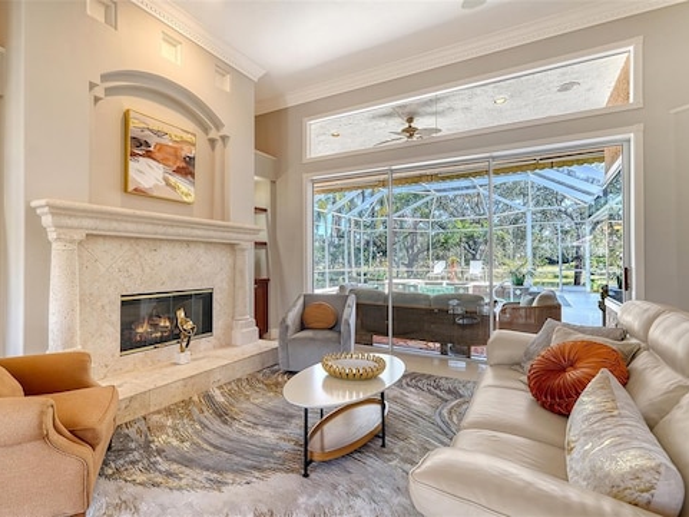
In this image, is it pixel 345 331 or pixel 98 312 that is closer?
pixel 98 312

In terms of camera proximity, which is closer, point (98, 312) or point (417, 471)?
point (417, 471)

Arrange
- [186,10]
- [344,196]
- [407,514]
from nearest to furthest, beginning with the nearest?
[407,514] < [186,10] < [344,196]

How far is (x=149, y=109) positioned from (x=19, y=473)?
3.21m

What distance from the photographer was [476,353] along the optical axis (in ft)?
15.1

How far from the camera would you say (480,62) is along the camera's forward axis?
440 cm

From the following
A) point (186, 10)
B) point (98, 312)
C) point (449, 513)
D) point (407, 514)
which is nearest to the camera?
point (449, 513)

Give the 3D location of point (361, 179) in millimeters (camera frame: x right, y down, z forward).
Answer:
(201, -1038, 5187)

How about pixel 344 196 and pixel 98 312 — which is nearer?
pixel 98 312

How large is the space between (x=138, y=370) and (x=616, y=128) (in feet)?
16.0

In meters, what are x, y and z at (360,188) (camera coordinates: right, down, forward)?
(0.18, -0.93, 5.24)

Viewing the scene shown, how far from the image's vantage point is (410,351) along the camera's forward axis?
491 cm

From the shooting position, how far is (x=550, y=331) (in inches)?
101

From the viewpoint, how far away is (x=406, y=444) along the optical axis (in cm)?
252

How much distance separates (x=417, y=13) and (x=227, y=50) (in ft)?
6.66

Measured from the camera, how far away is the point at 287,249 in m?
5.49

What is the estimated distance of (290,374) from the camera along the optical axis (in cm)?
393

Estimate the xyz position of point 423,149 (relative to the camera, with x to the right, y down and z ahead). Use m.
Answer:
(0.90, -1.28, 4.71)

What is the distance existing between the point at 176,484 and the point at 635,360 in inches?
93.0

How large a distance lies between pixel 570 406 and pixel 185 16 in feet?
14.2

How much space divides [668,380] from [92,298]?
354cm

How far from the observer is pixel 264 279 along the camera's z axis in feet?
18.1

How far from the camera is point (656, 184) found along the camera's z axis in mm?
3749
